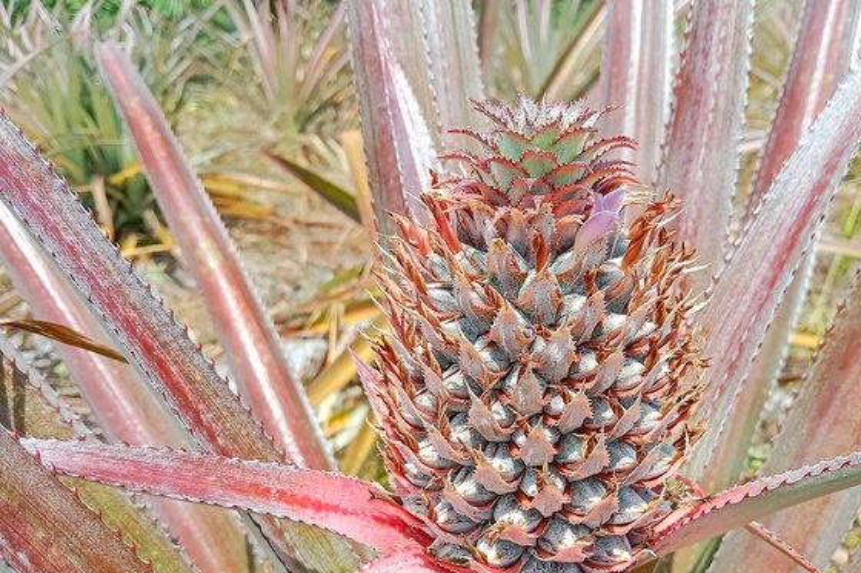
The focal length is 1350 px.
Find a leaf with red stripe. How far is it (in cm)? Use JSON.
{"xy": [240, 486], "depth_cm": 43.7}
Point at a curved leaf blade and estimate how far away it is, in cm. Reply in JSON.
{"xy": [214, 269], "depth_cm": 60.1}
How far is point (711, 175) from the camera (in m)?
0.564
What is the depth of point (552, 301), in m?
0.429
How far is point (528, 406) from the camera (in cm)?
43.5
